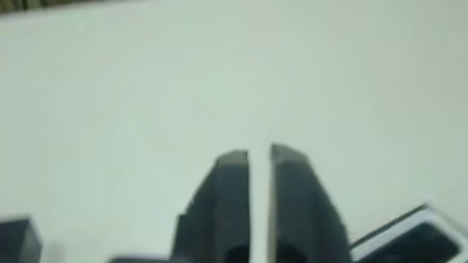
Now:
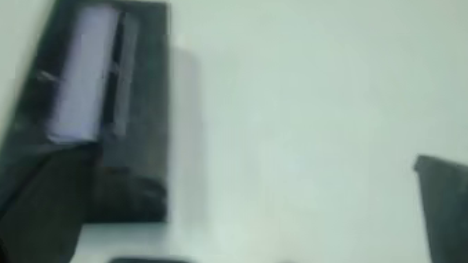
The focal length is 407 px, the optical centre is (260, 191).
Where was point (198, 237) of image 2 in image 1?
out of view
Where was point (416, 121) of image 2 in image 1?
hidden
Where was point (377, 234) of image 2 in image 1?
out of view
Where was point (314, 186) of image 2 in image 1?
out of view
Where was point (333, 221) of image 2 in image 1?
out of view
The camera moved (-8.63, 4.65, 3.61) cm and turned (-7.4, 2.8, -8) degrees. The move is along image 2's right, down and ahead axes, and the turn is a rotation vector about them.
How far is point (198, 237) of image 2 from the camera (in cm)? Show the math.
Match in image 1: out of view, so can't triangulate
Depth ≈ 15.6 cm
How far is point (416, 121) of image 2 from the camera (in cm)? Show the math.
Match in image 1: hidden, so can't triangulate
Depth ≈ 22.3 cm
